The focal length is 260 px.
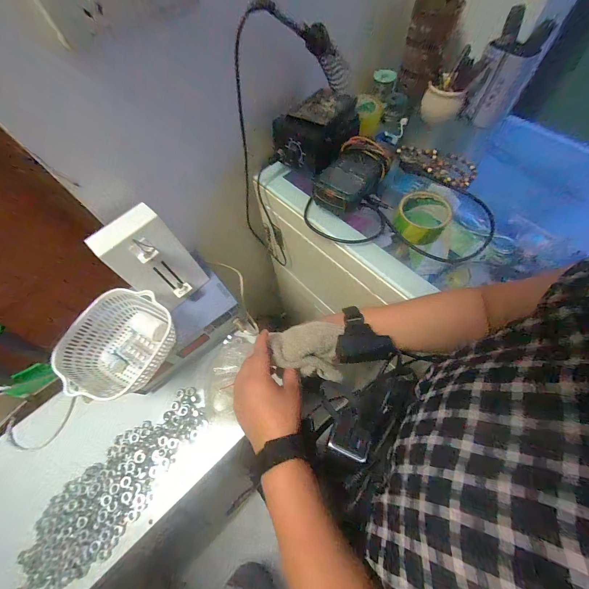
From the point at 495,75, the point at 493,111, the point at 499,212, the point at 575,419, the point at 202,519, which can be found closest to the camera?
the point at 575,419

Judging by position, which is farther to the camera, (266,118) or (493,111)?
(493,111)

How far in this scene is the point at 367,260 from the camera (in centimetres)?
46.3

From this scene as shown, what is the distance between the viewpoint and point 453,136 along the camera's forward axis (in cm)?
63.9

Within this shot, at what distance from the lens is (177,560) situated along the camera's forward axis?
1.228 ft

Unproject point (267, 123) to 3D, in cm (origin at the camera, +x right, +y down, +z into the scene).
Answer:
(-5.3, -34.1, 52.2)

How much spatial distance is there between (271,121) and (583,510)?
629 millimetres

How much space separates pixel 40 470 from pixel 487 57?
1166 mm

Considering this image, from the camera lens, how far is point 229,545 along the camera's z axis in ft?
1.337

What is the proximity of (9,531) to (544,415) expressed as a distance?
2.573ft

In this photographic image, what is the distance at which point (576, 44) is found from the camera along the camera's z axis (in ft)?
1.700

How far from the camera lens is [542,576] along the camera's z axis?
12.3 centimetres

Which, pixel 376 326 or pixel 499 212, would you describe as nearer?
pixel 376 326

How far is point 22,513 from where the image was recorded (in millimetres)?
463

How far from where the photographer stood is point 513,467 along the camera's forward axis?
167mm

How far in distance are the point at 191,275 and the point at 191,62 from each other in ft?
1.280

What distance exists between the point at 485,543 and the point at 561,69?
0.845 m

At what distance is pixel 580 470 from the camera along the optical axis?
0.480 ft

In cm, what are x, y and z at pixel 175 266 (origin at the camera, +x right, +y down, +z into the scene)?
(-22.3, -5.2, 49.1)

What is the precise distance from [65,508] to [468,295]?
725 millimetres

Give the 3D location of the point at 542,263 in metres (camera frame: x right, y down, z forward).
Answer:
(0.664, -0.083, 0.703)

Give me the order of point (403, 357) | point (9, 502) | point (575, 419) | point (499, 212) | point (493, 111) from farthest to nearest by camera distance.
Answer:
point (499, 212) > point (493, 111) > point (9, 502) > point (403, 357) > point (575, 419)

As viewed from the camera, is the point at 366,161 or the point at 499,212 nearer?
the point at 366,161
